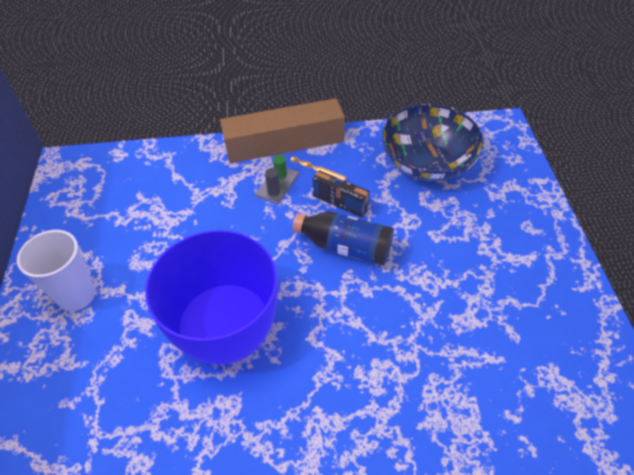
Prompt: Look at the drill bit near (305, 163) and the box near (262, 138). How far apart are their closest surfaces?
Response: 17 mm.

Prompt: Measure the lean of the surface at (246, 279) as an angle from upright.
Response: 18°.

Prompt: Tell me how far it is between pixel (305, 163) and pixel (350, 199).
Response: 131 mm.

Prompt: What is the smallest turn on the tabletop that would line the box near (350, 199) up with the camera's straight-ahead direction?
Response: 57°.

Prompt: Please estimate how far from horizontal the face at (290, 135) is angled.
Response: 90°.

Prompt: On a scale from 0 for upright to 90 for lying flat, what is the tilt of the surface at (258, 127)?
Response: 89°.

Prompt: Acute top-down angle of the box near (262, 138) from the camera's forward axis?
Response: 77°.

